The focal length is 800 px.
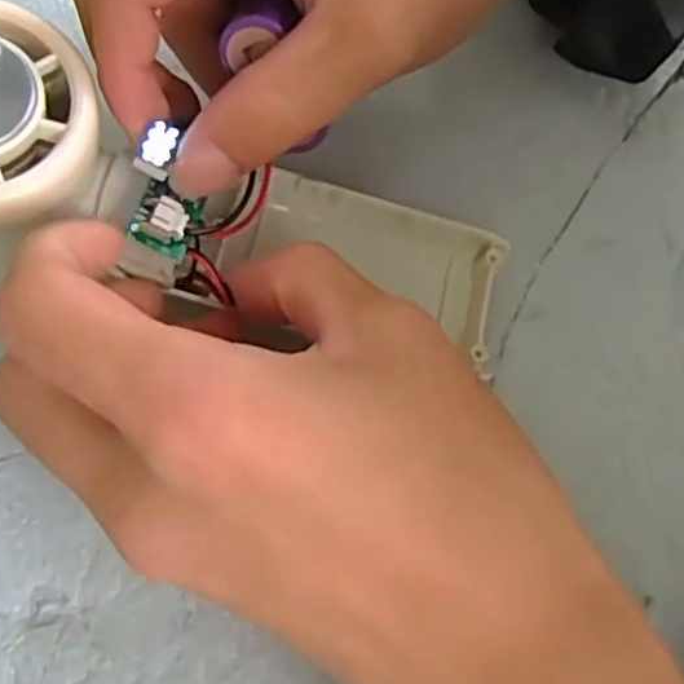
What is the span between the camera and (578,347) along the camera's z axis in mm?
229

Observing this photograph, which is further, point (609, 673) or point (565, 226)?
point (565, 226)

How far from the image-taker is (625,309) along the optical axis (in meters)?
0.233

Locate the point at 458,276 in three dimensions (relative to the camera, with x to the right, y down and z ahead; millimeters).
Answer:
(32, -19, 226)

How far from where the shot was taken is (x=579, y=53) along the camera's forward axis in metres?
0.243

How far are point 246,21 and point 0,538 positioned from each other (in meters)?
0.135

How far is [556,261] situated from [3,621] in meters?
0.175

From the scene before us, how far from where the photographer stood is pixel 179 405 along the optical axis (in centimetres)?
13.2

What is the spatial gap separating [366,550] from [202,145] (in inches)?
3.80

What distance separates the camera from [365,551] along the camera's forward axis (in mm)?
139

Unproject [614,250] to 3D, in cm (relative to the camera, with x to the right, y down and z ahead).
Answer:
(8.0, -2.7, 24.0)

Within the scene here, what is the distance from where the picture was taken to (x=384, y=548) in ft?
0.455

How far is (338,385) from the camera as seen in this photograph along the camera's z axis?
0.144 m

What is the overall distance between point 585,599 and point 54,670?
118 millimetres

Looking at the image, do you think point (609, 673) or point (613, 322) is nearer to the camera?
point (609, 673)

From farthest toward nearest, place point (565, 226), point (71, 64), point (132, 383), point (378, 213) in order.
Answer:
1. point (565, 226)
2. point (378, 213)
3. point (71, 64)
4. point (132, 383)

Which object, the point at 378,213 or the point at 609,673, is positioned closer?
the point at 609,673

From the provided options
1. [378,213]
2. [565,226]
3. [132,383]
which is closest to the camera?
[132,383]

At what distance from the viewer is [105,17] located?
16.7cm

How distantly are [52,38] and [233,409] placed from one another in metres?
0.106

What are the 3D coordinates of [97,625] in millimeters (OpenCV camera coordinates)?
(-58, 67, 190)

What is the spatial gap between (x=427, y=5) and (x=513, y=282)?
0.086 meters

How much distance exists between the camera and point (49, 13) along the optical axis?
24.3 centimetres
